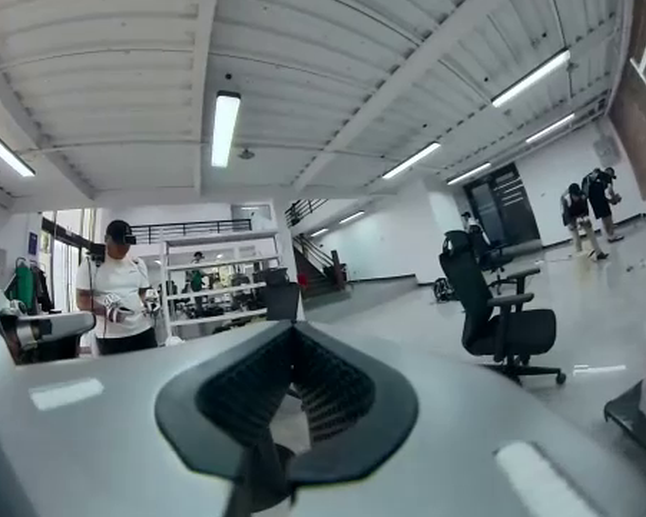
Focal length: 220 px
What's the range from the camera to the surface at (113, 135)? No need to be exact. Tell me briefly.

The surface at (113, 135) is at a depth of 146 centimeters.

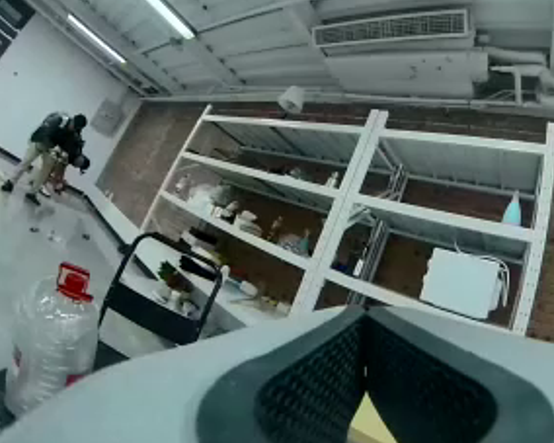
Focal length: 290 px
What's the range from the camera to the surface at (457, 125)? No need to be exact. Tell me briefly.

The surface at (457, 125) is at a depth of 189 centimeters.

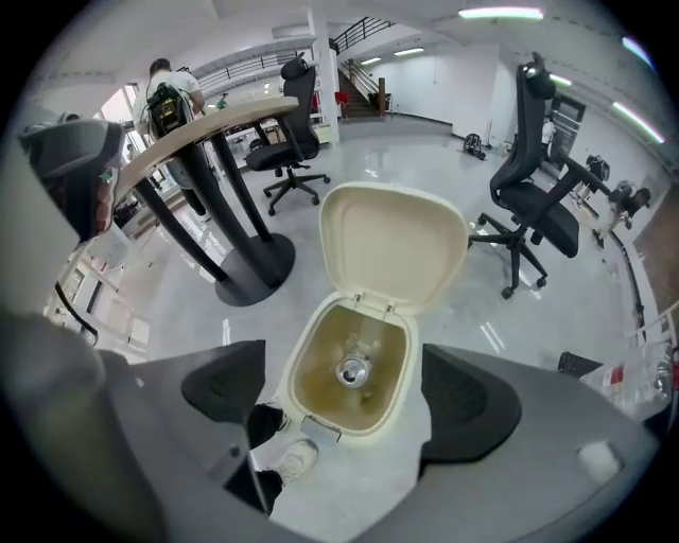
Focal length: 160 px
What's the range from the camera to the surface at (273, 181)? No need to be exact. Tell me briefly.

The surface at (273, 181) is at a depth of 157 centimeters.

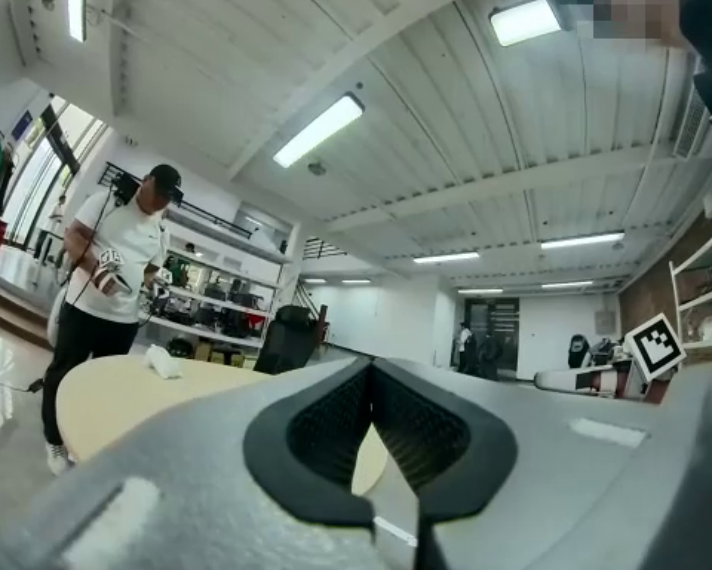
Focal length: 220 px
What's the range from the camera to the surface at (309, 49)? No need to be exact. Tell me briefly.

The surface at (309, 49) is at a depth of 107 centimeters.

